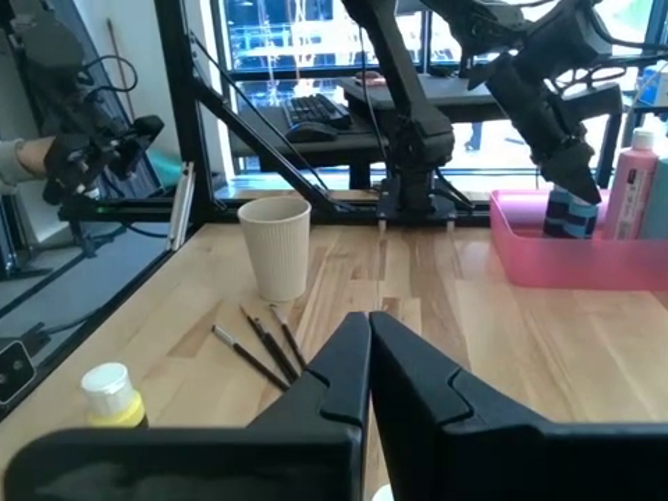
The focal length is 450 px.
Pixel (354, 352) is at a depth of 3 inches.
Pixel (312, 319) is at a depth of 20 inches.
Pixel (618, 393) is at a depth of 15 inches.
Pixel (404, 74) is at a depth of 26 inches.
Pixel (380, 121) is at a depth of 40 inches.
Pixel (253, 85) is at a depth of 141 inches.
